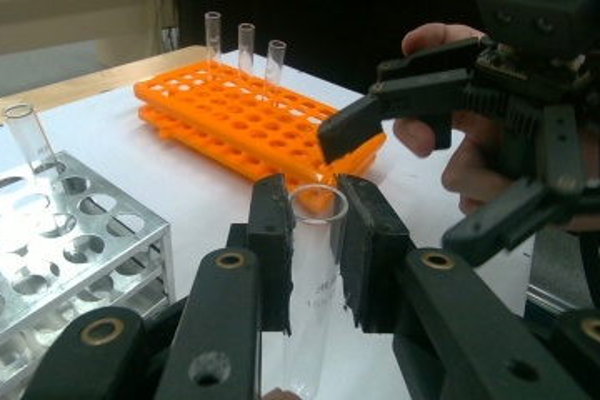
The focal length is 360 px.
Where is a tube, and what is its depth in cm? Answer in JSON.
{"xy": [20, 117], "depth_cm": 18.9}
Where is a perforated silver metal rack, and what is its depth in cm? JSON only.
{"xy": [45, 247], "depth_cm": 17.4}
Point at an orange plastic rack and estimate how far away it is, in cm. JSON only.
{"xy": [249, 129], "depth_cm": 33.1}
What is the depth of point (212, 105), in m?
0.359
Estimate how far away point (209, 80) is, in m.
0.405
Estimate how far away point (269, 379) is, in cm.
20.9
